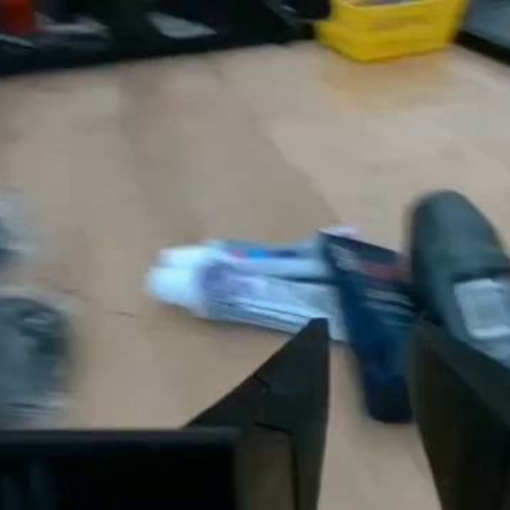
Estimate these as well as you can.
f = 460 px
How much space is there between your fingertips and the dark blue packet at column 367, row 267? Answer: 11.0 cm
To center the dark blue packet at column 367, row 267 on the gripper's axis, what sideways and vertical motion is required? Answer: right 1.2 cm / down 2.5 cm
